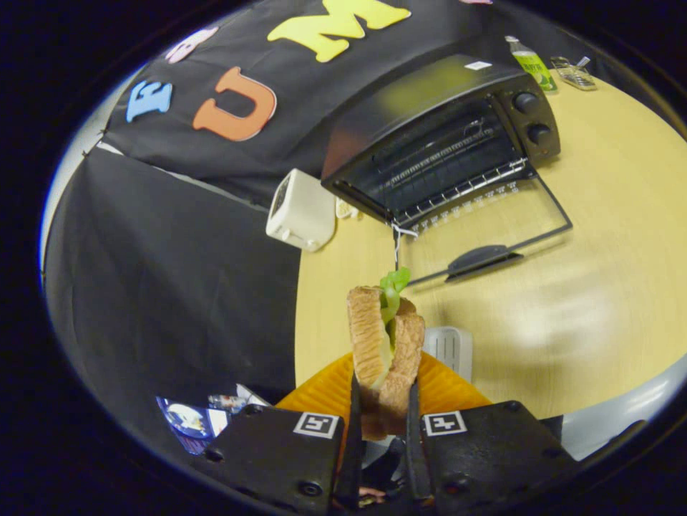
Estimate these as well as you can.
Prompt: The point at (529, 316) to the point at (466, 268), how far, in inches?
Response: 4.3 in

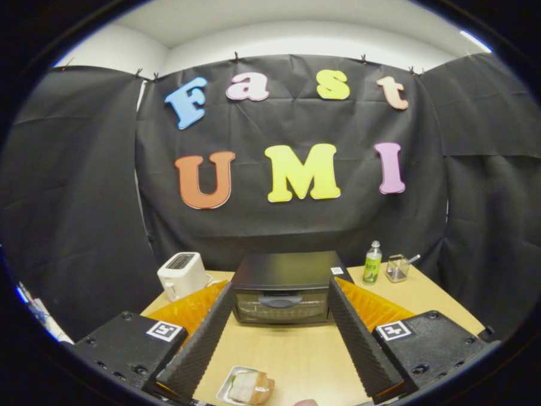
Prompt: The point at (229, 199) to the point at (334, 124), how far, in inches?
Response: 26.6 in

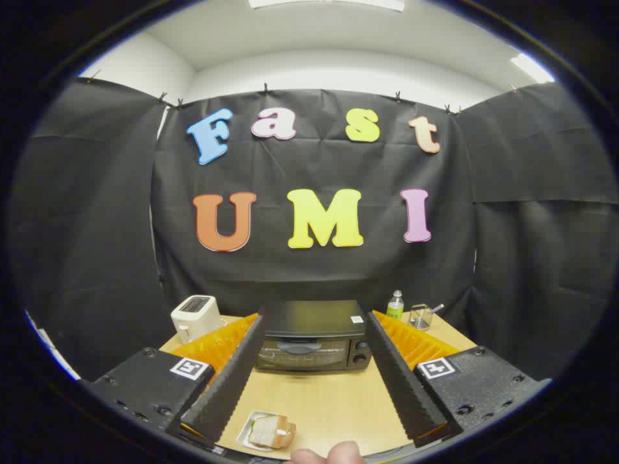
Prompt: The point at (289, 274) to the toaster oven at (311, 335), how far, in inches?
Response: 19.1 in

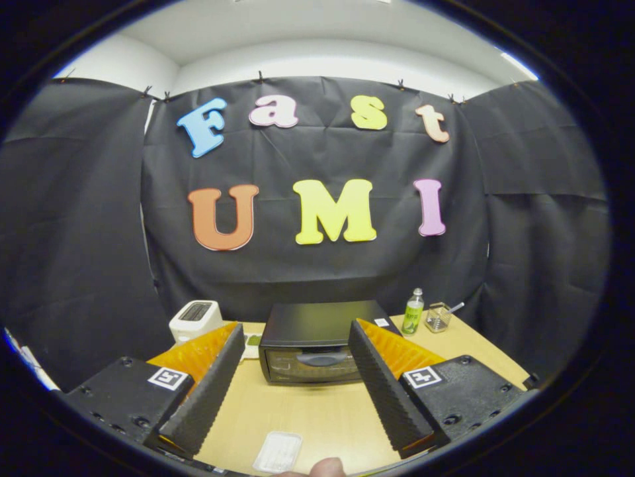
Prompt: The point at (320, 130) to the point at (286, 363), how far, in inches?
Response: 41.0 in

